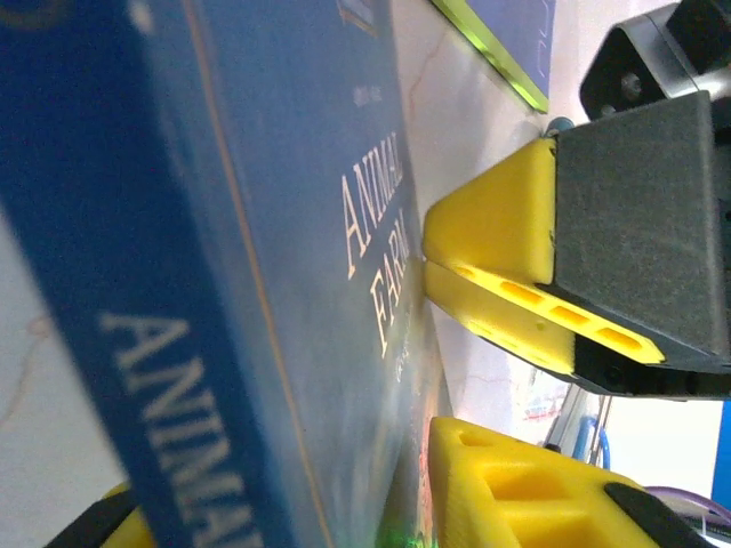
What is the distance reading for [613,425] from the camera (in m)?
0.597

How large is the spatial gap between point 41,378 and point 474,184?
9.9 cm

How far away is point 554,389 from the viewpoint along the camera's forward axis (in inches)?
14.82

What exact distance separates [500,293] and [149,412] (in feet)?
0.283

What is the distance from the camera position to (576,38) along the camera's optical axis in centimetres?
34.4

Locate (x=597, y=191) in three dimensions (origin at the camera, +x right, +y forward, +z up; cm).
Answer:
(4.9, 9.5, 1.7)

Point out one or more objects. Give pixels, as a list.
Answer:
- book (264, 285)

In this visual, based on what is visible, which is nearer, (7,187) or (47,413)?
(7,187)

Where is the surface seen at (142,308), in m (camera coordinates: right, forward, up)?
(-0.021, 0.042, -0.003)

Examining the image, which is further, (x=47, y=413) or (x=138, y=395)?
(x=47, y=413)

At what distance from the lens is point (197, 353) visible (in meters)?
0.044

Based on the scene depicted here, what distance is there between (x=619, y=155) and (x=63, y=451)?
0.413 feet

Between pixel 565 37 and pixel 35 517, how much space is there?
1.265 ft

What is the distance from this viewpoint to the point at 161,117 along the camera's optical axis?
39mm

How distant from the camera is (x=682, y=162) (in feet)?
0.304

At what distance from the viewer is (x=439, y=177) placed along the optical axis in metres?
0.189

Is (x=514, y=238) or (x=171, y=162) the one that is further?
(x=514, y=238)

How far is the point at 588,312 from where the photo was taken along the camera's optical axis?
0.306 ft
